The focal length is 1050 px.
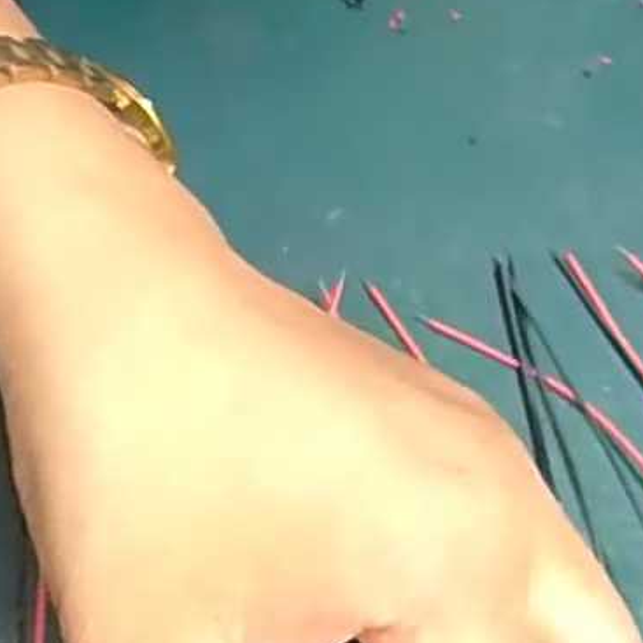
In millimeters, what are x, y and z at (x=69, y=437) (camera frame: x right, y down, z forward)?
(-36, 16, 158)

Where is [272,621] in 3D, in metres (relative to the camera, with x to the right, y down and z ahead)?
(-0.007, 0.043, 0.156)

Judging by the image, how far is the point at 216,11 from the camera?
0.301 m

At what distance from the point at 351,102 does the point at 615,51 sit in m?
0.078

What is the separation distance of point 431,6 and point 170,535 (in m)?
0.198

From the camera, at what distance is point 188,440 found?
156 mm

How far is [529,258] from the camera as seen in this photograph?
255 mm

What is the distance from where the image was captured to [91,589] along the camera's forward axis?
0.515 feet

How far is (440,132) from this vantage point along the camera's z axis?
0.908 ft

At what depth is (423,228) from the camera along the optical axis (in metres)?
0.262

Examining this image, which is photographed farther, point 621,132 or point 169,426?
point 621,132

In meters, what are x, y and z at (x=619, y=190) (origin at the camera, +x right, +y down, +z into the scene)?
(0.077, -0.034, 0.265)

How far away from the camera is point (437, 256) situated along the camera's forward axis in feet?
0.850

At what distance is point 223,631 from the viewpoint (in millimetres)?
155

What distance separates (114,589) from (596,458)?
116 mm

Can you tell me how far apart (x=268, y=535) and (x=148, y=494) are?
0.060 ft

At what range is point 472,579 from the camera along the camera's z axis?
15.2 centimetres

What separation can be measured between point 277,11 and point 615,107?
99 millimetres

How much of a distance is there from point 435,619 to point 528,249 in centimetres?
12.5
